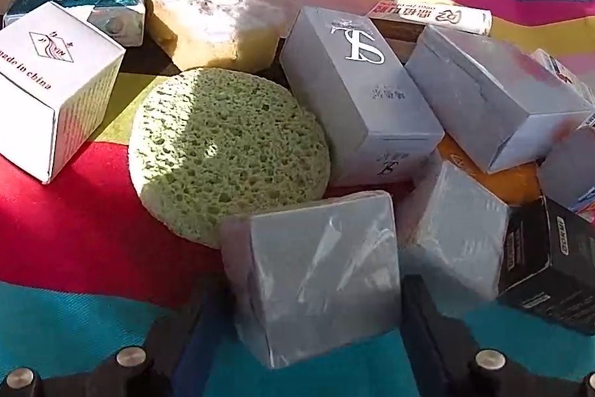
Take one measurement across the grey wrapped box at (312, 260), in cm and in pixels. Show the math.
Actual size ≈ 3.9 cm
Opposite edges: (302, 205), (329, 352)
Apparent size = √((329 - 302)² + (352 - 205)²) = 149 px
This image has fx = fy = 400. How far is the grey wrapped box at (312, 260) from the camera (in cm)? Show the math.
Depth = focal length · actual size / apparent size = 400 · 3.9 / 149 = 10.5 cm
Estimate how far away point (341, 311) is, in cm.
10.2
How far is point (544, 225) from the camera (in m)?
0.15
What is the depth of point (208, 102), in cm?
14.8
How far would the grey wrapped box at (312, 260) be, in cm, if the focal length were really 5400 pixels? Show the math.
Depth = focal length · actual size / apparent size = 5400 · 3.9 / 149 = 141.3 cm
